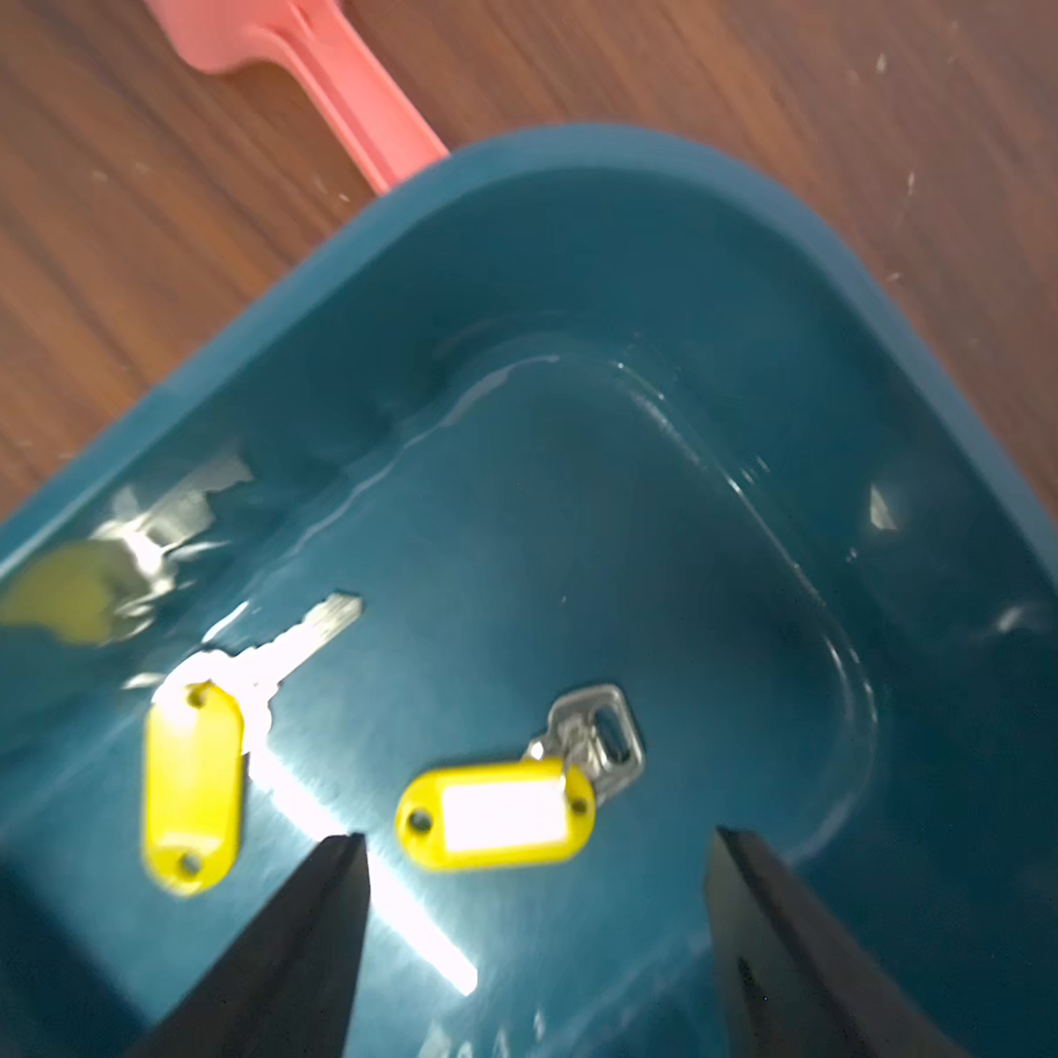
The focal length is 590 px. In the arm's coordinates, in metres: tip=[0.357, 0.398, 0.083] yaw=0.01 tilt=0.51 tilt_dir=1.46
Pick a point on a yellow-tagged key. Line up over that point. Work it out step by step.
Yellow-tagged key: pixel (491, 813)
Going straight down, the gripper lands at: (506, 756)
Gap right in the image: about -0.004 m
Gap up in the image: about -0.013 m
Image right, in the arm's axes = (cos(yaw), sin(yaw)) = (cos(0.01), sin(0.01)) = (1.000, 0.010)
Image up, in the arm's axes = (-sin(yaw), cos(yaw)) = (-0.010, 1.000)
Move = gap right * image right + gap up * image up = -0.004 * (1.000, 0.010) + (-0.013) * (-0.010, 1.000) = (-0.004, -0.013) m
Goal = tip + move = (0.357, 0.398) + (-0.004, -0.013) = (0.353, 0.385) m
Length of the move = sqrt((-0.004)^2 + (-0.013)^2) = 0.014 m
Already lined up (within 0.02 m)? 0.014 < 0.02, so yes
